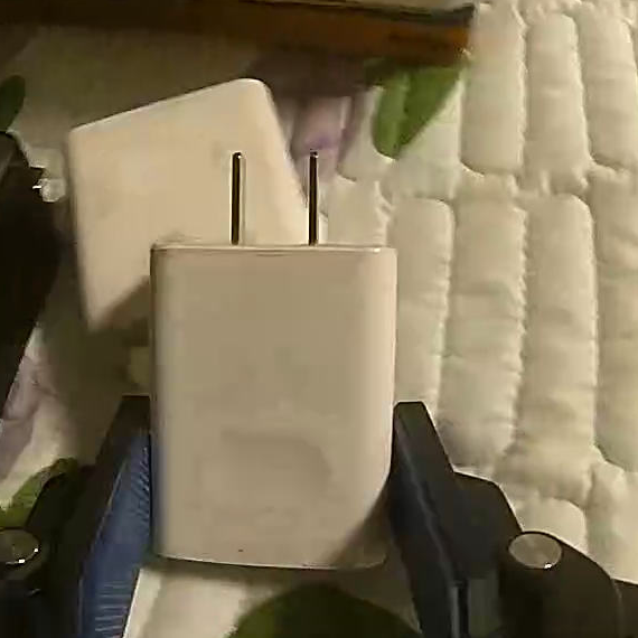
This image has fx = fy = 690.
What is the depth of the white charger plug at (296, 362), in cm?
10.6
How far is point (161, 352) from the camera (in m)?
0.107
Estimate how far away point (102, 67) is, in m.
0.186
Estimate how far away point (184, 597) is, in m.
0.108
